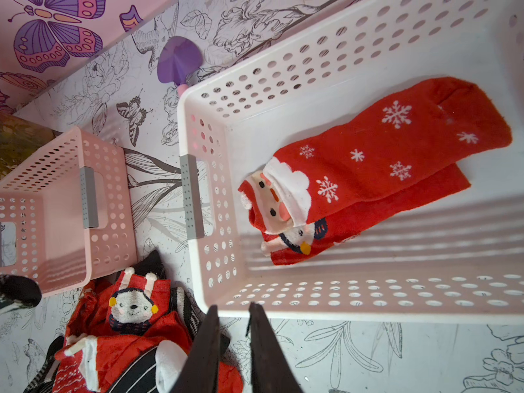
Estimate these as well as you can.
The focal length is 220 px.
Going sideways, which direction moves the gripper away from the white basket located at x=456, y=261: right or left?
left
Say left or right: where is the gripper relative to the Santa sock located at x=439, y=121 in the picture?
left
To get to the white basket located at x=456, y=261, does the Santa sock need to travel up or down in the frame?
down
